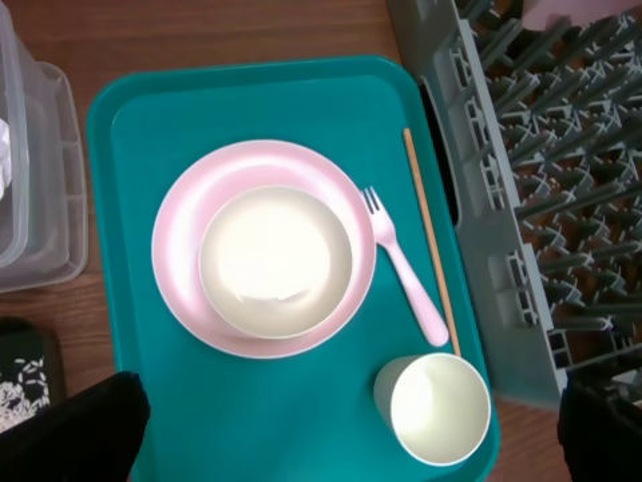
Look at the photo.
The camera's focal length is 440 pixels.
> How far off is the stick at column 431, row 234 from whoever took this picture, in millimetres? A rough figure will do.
411 mm
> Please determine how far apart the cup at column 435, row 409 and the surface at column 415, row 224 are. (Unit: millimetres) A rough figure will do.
167 mm
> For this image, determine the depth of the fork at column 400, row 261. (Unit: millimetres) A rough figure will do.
395 mm
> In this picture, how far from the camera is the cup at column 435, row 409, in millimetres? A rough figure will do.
352 mm
